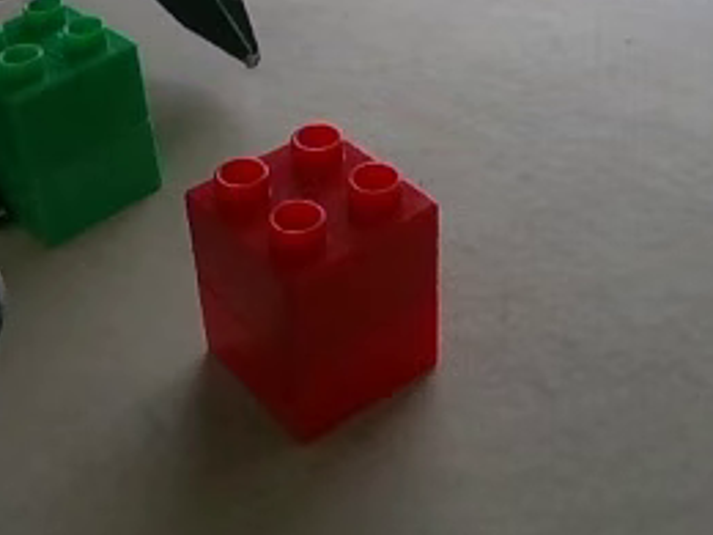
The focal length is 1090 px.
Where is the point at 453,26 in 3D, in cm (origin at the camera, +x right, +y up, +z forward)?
(2.5, 6.4, 28.7)

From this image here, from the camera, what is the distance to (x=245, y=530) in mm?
172

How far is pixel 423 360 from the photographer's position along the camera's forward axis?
0.635ft

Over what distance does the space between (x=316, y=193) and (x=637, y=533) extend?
72 mm

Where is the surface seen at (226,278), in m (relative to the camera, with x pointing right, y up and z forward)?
(-0.022, -0.002, 0.182)

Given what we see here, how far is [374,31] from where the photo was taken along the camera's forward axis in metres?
0.286

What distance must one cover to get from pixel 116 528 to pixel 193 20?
0.146 metres

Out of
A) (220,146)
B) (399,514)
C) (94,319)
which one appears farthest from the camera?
(220,146)

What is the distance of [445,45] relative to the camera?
0.918ft

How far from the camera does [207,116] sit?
25.9 cm

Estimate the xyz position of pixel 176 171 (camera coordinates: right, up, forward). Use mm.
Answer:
(-41, 22, 244)

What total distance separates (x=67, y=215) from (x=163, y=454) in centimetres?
6.6

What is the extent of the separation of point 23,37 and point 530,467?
0.432ft

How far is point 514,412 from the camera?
18.8cm

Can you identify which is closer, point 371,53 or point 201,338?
point 201,338

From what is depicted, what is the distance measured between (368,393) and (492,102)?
0.097 meters

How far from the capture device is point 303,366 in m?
0.176

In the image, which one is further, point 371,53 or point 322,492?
point 371,53

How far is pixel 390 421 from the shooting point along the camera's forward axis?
18.8 centimetres

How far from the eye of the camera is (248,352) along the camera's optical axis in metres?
0.188

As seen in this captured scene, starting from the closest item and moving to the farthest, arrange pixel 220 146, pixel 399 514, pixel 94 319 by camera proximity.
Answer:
pixel 399 514 < pixel 94 319 < pixel 220 146

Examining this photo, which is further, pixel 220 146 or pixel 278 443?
pixel 220 146

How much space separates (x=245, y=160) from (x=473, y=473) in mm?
63
